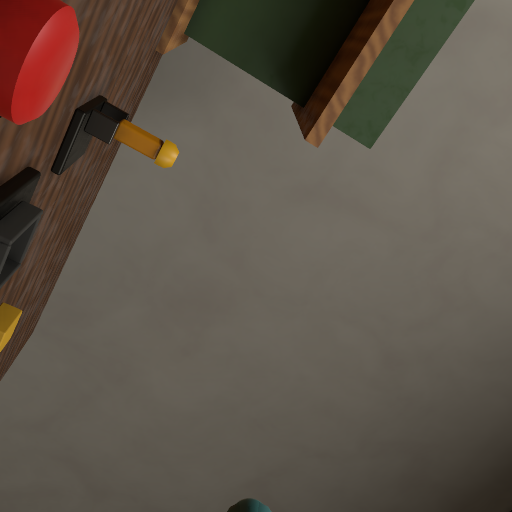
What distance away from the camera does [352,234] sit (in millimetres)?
1840

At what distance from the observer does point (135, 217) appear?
5.905ft

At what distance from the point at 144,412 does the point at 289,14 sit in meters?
1.831

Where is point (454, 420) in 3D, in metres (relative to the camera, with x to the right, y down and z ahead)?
(0.931, 0.771, 2.283)

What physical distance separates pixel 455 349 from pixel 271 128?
4.067 feet

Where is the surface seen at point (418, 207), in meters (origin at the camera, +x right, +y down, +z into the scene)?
(0.598, -0.179, 1.793)

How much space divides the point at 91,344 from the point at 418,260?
138.6 centimetres

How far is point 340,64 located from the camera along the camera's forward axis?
964 millimetres

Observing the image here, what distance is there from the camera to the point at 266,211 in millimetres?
1794

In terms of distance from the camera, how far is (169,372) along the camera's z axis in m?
2.135

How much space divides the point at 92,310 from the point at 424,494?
1917mm

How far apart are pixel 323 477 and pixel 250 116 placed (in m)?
1.818

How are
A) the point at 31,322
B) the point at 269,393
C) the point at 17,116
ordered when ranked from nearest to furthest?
the point at 17,116 → the point at 31,322 → the point at 269,393

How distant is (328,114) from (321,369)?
4.757 feet

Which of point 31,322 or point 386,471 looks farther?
point 386,471

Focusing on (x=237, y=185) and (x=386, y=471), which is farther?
(x=386, y=471)

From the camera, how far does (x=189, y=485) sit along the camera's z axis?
247.0 centimetres

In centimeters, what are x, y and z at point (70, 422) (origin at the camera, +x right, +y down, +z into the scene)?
(-86.3, 77.4, 226.5)

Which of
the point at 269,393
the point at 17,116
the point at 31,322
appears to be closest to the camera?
the point at 17,116

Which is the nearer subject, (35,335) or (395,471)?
(35,335)

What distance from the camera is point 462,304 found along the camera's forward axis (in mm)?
1989

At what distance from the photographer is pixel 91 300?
1962 millimetres

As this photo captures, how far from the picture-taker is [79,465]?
239.6 cm
